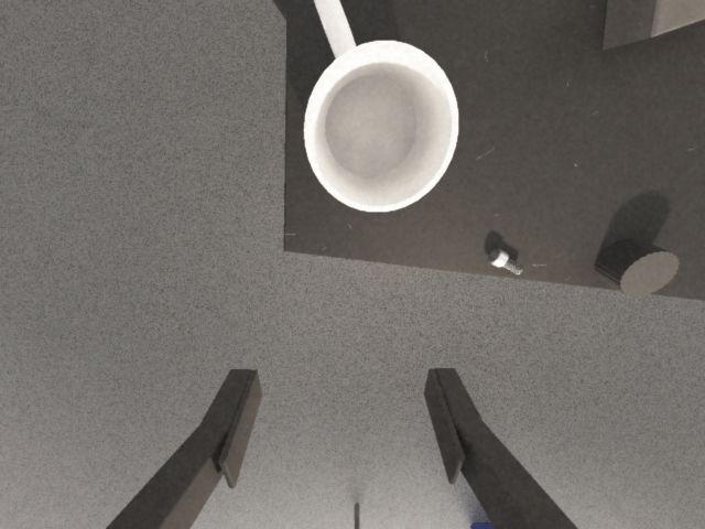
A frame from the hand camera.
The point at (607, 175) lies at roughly 0.228 metres from the camera.
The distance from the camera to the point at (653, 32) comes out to 0.155 metres.
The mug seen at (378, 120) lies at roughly 0.205 metres from the camera.
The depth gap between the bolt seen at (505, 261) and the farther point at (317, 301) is 0.988 metres.
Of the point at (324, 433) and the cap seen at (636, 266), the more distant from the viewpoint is the point at (324, 433).
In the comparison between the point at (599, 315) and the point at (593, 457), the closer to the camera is the point at (599, 315).
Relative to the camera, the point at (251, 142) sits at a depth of 0.919 metres.
